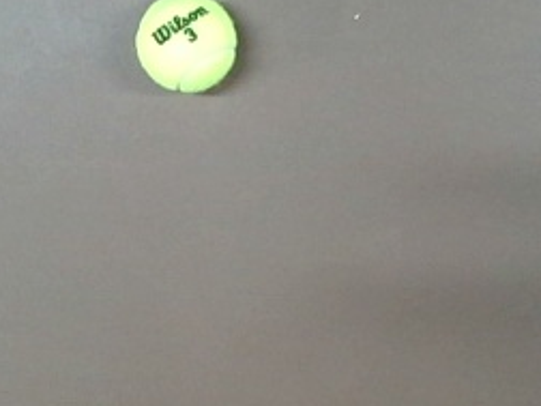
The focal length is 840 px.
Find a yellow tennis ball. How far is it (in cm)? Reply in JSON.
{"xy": [187, 37], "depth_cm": 55.2}
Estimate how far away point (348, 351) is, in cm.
64.7
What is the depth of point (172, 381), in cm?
65.4
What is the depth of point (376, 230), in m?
0.632
